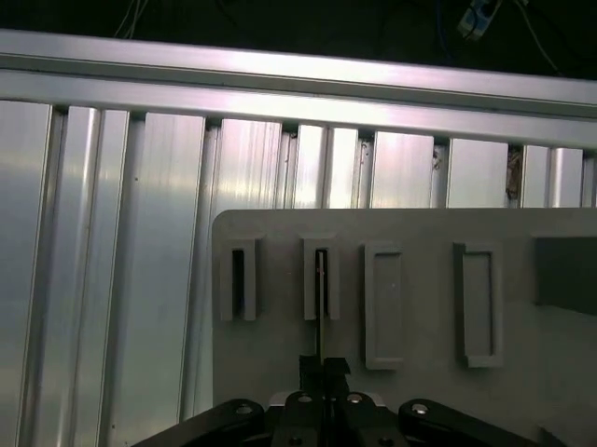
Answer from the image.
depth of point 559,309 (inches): 7.2
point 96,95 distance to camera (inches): 7.5
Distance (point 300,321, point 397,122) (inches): 4.5
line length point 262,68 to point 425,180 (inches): 4.1
